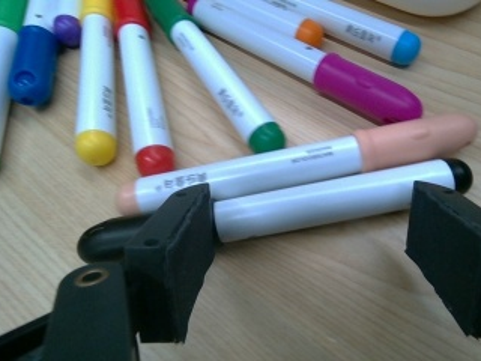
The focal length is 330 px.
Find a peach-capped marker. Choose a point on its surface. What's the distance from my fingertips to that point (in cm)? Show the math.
Where the fingertips would meet: pixel (309, 199), depth ≈ 11.2 cm
Peach-capped marker: pixel (397, 145), depth ≈ 11.8 cm
Forward = object depth - fingertip depth = 11.8 - 11.2 = 0.6 cm
Right of the fingertips ≈ 3.2 cm
Down from the fingertips ≈ -1.9 cm
Straight-line distance = √(forward² + right² + down²) = √(0.6² + 3.2² + (-1.9)²) = 3.8 cm
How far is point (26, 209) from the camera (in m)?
0.130
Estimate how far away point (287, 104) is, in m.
0.150
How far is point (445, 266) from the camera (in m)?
0.071
